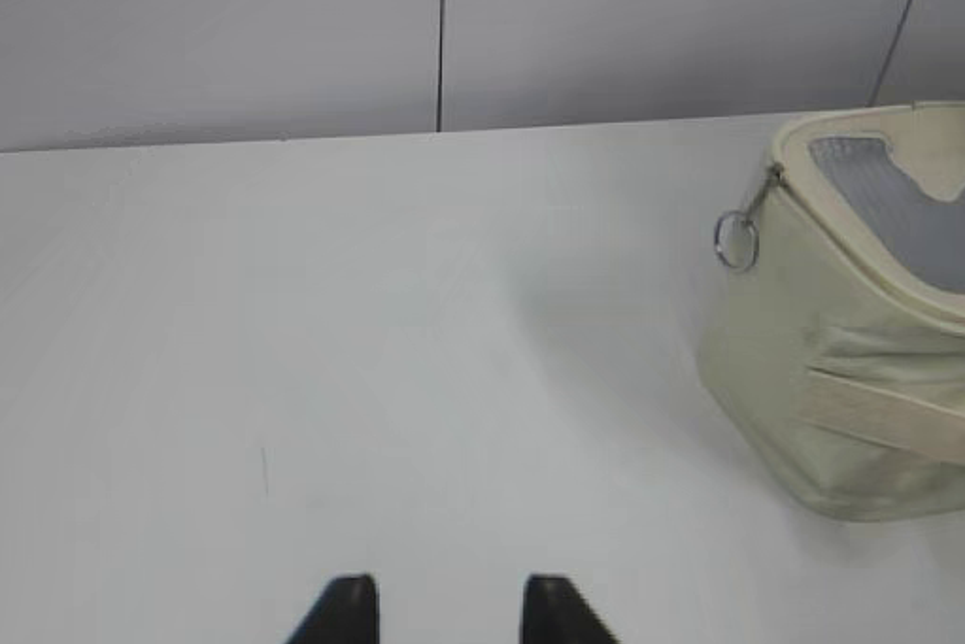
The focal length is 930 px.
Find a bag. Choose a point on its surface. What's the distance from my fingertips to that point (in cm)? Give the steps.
Where the fingertips would meet: at (444, 631), depth ≈ 12.0 cm
Bag: at (879, 342), depth ≈ 36.6 cm
Forward = object depth − fingertip depth = 36.6 − 12.0 = 24.6 cm
Right of the fingertips ≈ 17.5 cm
Down from the fingertips ≈ -4.9 cm
Distance = √(forward² + right² + down²) = √(24.6² + 17.5² + (-4.9)²) = 30.6 cm
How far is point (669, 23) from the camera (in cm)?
69.8
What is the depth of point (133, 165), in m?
0.673
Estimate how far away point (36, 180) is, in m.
0.658
